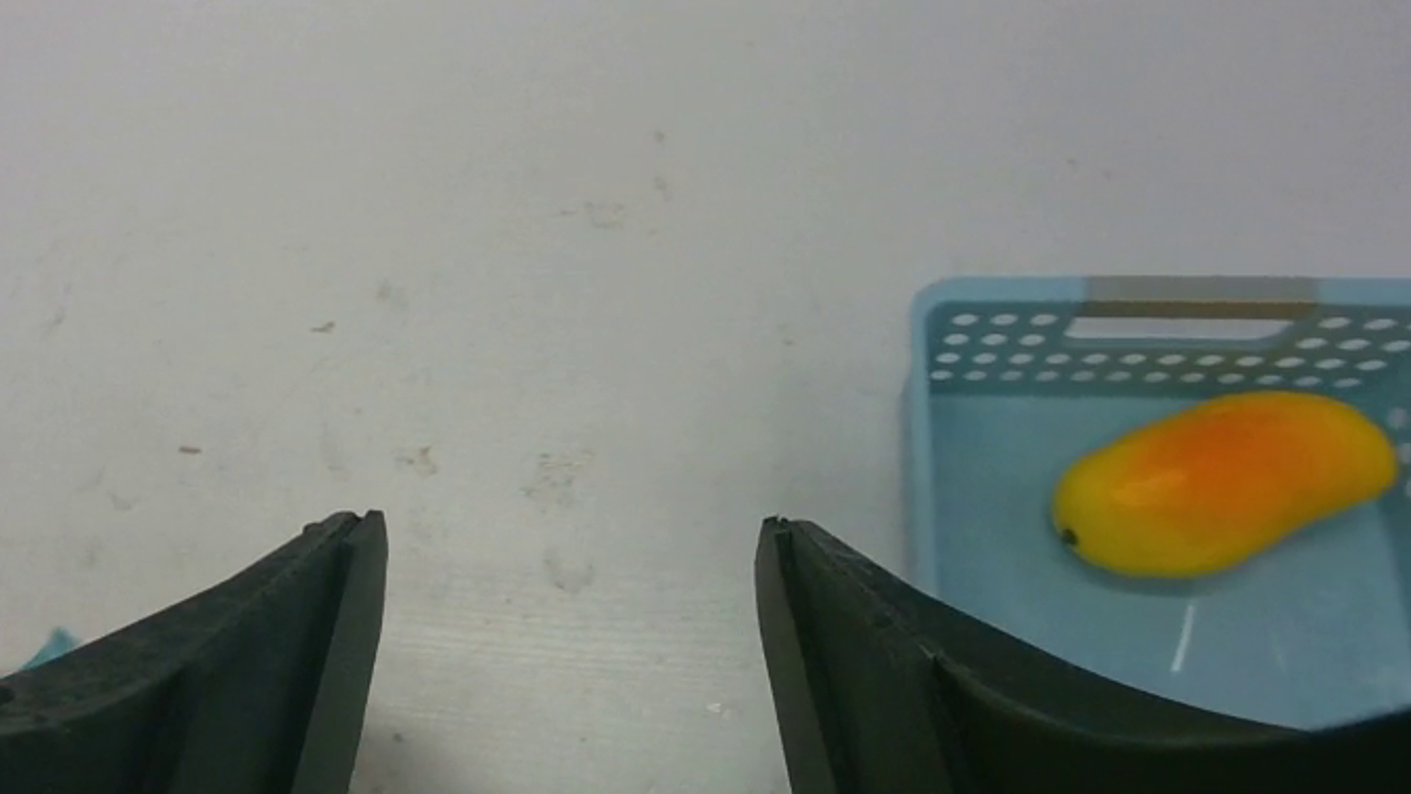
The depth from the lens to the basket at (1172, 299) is 33.4 cm.
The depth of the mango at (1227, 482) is 33.5 cm.
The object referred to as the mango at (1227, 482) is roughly 11.6 cm long.
